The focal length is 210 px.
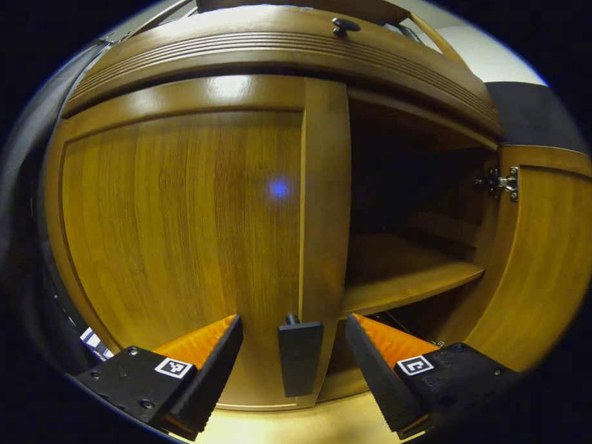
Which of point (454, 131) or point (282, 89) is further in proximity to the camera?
point (454, 131)

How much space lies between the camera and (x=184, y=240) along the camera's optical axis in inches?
4.69

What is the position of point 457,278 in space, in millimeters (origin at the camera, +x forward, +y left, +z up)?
(194, -206, -82)

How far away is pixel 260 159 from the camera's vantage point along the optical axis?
119 mm

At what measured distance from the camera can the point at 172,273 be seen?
0.12m

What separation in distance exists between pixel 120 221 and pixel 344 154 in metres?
0.17

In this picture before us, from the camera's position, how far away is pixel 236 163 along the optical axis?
0.382 feet

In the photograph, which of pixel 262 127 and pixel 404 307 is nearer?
pixel 262 127

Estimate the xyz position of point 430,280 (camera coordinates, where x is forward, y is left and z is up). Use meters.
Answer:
(0.202, -0.163, -0.080)

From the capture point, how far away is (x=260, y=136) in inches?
4.54

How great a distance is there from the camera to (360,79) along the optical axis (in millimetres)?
113

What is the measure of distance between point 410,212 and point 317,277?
0.34 m

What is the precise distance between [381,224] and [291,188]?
365 mm

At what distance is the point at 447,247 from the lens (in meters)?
0.29

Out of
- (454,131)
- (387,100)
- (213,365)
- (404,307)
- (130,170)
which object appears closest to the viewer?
(213,365)

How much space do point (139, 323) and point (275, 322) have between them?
5.03 inches

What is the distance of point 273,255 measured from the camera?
13.4cm

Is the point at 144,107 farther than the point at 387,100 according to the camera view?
No

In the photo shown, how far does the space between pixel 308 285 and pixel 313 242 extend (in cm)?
3.7

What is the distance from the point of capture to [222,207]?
0.395 feet

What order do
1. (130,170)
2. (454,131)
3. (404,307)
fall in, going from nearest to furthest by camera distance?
1. (130,170)
2. (454,131)
3. (404,307)

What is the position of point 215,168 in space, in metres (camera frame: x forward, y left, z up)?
(0.115, 0.049, 0.037)

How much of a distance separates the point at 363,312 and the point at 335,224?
0.10 meters
